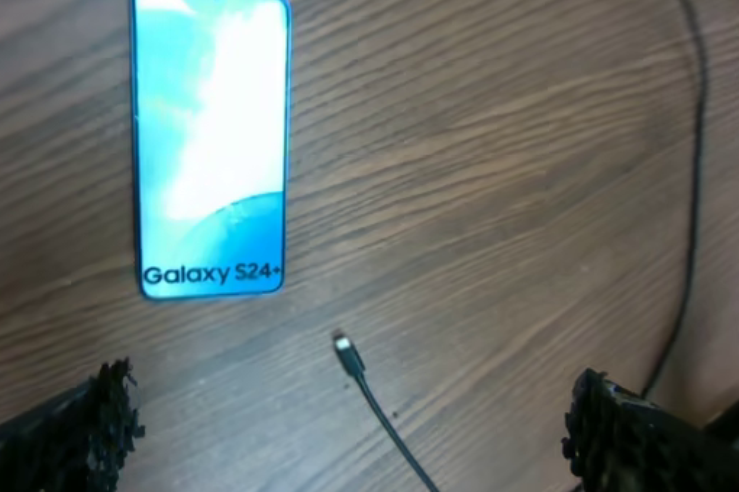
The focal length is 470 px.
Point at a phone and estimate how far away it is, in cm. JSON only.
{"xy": [212, 28], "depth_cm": 22.7}
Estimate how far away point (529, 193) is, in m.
0.329
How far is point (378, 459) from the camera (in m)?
0.318
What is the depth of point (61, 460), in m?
0.076
